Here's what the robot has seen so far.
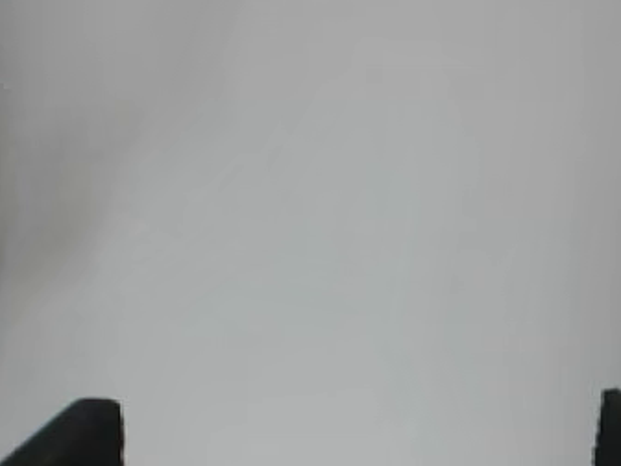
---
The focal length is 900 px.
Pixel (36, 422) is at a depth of 42.4 centimeters.
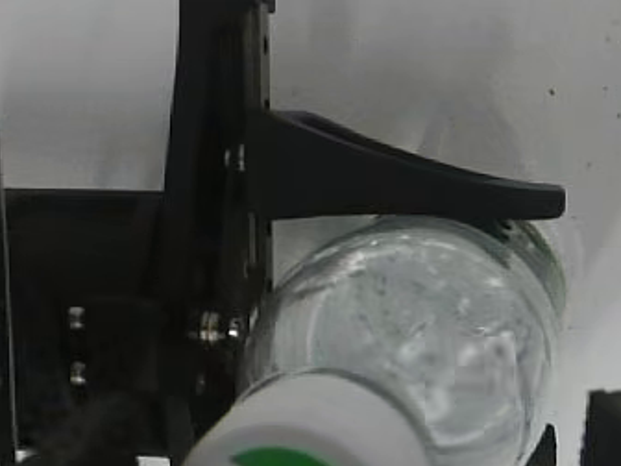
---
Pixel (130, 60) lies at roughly 29.4 centimeters from the camera.
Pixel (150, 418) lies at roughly 20.1 centimeters from the camera.
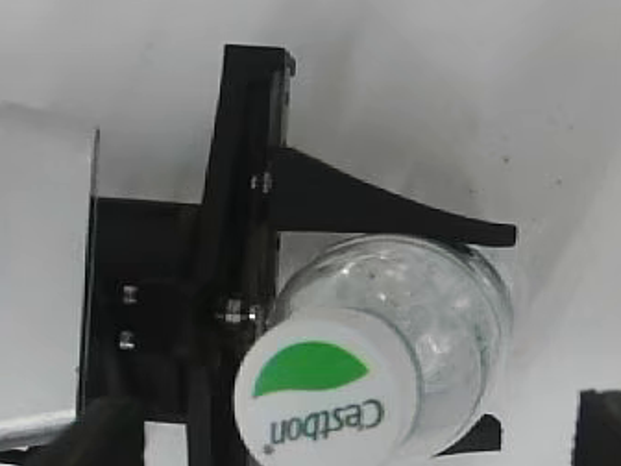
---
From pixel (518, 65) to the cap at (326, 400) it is 19.5 centimeters.
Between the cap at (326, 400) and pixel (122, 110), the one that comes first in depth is the cap at (326, 400).
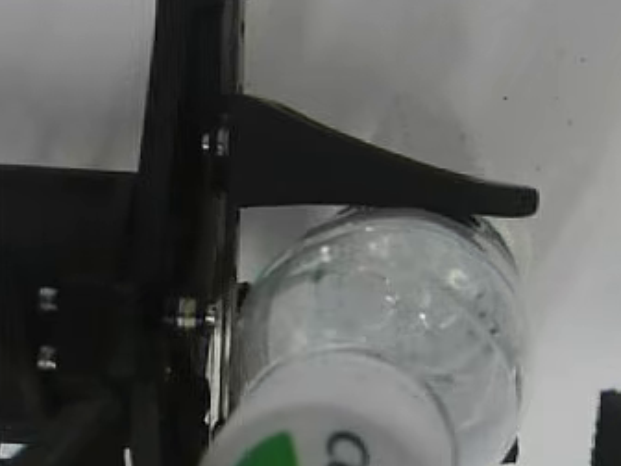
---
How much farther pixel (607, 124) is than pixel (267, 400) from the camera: 15.1 centimeters.
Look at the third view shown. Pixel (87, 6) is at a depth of 35.2 centimeters.
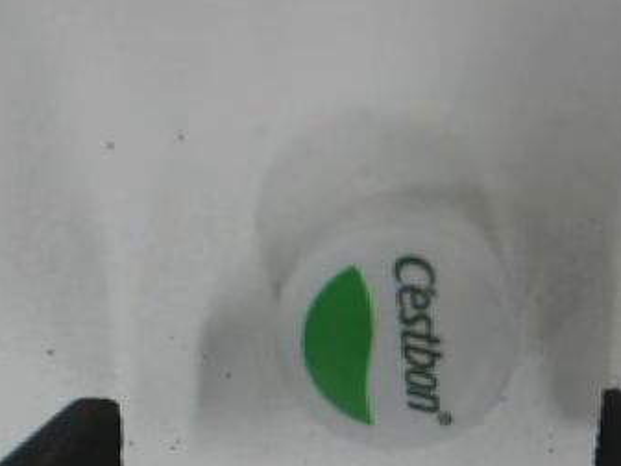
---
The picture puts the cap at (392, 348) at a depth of 10.1 centimeters.
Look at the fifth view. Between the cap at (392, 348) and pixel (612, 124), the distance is 3.6 centimeters.
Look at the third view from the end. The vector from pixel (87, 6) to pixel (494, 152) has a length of 16.2 centimeters.
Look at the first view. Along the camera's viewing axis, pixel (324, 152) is 41.0 centimeters out.
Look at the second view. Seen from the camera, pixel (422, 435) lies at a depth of 12.1 centimeters.
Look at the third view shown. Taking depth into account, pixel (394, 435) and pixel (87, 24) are 25.0 centimeters apart.
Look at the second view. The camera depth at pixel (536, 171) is 26.1 centimeters.
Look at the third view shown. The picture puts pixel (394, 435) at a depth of 15.2 centimeters.
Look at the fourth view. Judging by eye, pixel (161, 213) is 19.7 centimeters from the camera.
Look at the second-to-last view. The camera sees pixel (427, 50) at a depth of 26.7 centimeters.
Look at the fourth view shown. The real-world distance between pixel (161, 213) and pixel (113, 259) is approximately 1.5 centimeters.
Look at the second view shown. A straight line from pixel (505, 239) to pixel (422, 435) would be 9.0 centimeters long.
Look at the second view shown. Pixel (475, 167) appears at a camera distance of 26.6 centimeters.
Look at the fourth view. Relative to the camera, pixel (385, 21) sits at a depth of 26.8 centimeters.
